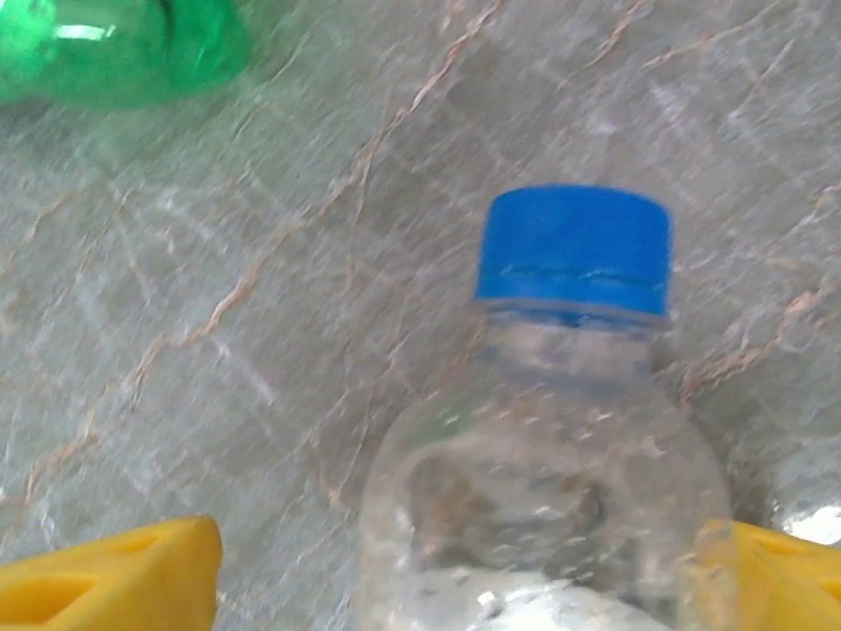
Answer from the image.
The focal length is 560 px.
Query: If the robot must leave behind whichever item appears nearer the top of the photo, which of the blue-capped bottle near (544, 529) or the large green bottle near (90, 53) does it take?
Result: The blue-capped bottle.
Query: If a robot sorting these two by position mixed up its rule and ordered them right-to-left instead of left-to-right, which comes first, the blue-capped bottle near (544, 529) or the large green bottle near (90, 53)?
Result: The blue-capped bottle.
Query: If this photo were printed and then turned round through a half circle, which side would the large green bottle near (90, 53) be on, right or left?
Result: Right.
